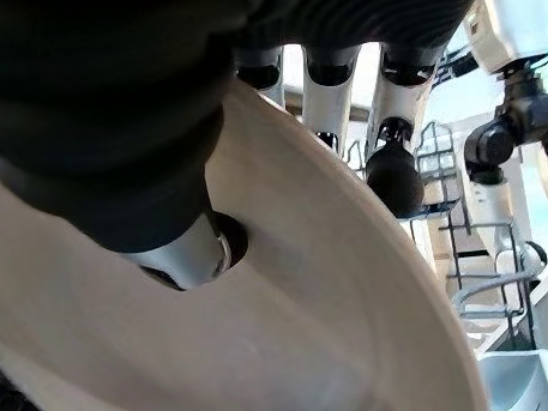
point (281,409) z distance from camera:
16.2cm
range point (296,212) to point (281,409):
10.1cm
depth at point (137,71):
5.2cm
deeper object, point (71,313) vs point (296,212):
point (71,313)
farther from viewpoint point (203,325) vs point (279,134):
point (203,325)
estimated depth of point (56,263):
16.9cm
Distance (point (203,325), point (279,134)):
10.9cm
